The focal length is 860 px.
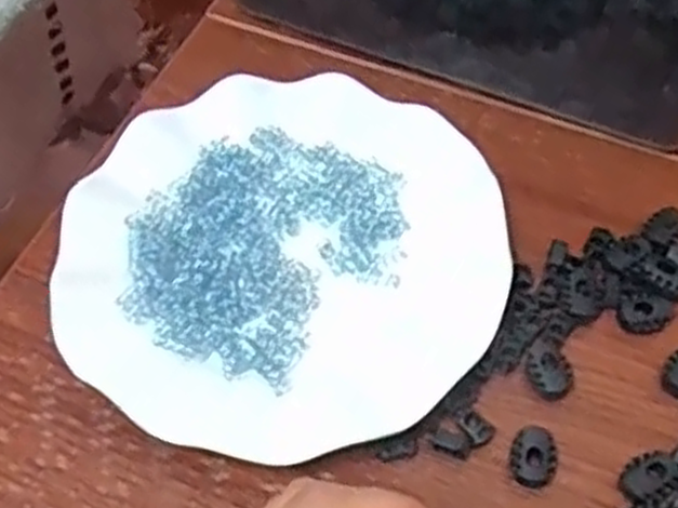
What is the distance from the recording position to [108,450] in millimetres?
343

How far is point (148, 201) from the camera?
15.07 inches

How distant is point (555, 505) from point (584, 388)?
50 mm

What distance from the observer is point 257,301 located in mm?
364

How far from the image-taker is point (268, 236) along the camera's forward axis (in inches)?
14.98

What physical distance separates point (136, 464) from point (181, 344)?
1.95 inches

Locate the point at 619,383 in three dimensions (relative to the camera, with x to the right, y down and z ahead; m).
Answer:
(0.115, 0.053, 0.353)

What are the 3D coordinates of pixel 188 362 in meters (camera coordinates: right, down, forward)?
(-0.060, 0.044, 0.347)

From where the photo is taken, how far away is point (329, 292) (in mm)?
372

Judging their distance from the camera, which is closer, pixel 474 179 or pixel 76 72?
pixel 474 179

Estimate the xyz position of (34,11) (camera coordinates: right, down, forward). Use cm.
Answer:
(-18.7, -14.9, 53.2)

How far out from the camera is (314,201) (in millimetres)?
395

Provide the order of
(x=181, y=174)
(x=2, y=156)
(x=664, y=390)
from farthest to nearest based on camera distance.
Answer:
(x=2, y=156)
(x=181, y=174)
(x=664, y=390)

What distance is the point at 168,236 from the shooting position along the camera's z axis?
37.4cm

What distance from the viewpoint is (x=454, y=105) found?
1.412 feet

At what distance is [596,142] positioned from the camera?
430 mm

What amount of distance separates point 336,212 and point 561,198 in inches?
4.37

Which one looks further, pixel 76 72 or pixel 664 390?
pixel 76 72

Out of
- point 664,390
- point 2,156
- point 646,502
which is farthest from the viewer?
point 2,156

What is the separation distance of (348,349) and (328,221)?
0.217 ft

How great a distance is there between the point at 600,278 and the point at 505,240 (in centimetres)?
4.6

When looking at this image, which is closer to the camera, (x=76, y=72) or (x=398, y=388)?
(x=398, y=388)

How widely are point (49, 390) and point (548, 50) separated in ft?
0.88
